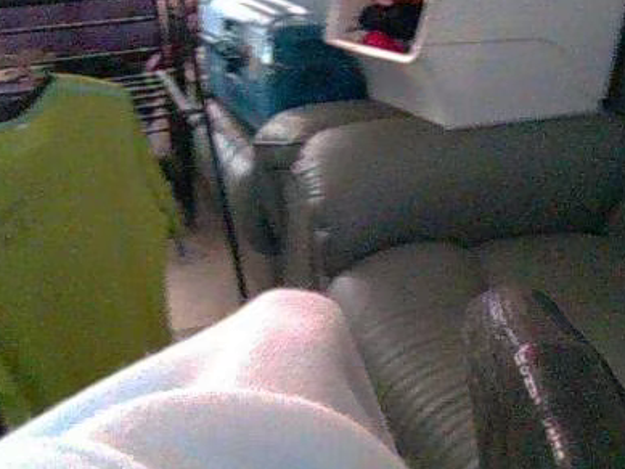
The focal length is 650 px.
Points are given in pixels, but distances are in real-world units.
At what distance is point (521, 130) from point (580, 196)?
0.14 meters

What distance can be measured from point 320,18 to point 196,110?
0.942 feet

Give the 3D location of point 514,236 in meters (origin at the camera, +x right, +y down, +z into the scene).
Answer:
(0.305, 0.004, 0.956)

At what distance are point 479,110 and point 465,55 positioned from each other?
0.290 feet

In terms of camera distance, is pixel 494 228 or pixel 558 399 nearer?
pixel 558 399

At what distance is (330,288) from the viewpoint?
907 millimetres

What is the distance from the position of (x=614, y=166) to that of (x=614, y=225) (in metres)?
0.09

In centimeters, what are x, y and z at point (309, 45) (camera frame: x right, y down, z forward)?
(-0.5, -33.1, 115.5)

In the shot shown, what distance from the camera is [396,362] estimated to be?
743 mm

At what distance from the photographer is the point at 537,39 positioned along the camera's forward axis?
3.136ft

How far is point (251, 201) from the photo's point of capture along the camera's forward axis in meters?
1.22

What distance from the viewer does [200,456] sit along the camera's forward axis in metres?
0.07

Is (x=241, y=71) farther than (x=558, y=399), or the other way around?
(x=241, y=71)

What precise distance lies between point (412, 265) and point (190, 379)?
775 mm

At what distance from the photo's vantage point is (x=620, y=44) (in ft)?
3.48

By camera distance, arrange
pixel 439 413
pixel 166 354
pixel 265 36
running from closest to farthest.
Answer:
1. pixel 166 354
2. pixel 439 413
3. pixel 265 36

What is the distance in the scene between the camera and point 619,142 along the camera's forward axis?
99.5 cm

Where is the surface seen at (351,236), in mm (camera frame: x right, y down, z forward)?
(53, 4, 880)

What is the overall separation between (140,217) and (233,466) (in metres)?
0.84

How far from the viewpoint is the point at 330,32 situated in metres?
1.14

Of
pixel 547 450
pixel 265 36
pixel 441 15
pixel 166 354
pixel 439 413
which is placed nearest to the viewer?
pixel 547 450

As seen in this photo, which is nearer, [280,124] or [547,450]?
[547,450]

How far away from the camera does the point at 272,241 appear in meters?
1.24
